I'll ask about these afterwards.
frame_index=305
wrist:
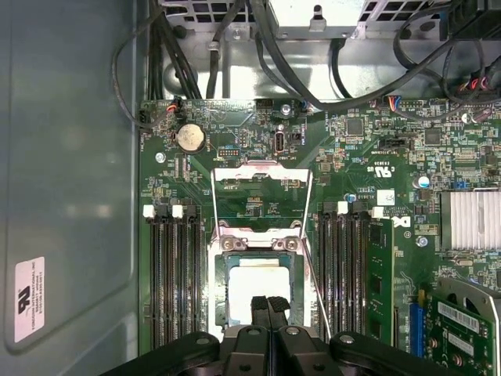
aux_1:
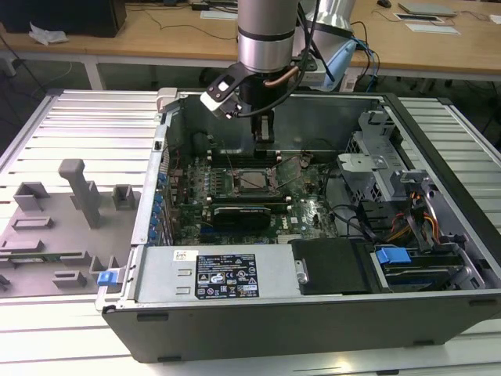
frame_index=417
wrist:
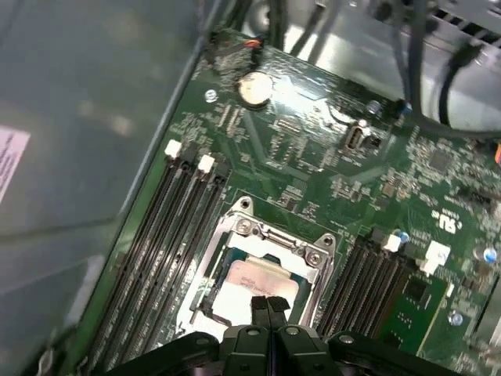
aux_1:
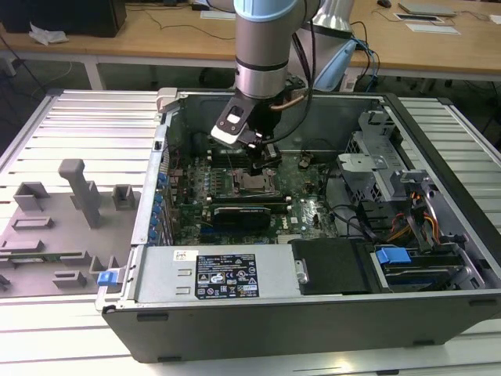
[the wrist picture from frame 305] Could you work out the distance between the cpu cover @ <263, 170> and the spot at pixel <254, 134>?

The distance is about 29 millimeters.

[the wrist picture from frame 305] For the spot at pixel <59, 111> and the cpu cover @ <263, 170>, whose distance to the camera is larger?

The farther one is the cpu cover @ <263, 170>.

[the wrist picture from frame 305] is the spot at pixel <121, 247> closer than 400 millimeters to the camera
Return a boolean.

True

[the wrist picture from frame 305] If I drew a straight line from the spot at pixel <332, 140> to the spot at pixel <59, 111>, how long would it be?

Close to 176 millimeters.

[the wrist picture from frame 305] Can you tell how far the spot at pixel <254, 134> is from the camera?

The depth is 234 millimeters.

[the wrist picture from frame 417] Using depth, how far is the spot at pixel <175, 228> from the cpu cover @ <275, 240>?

Approximately 61 millimeters.

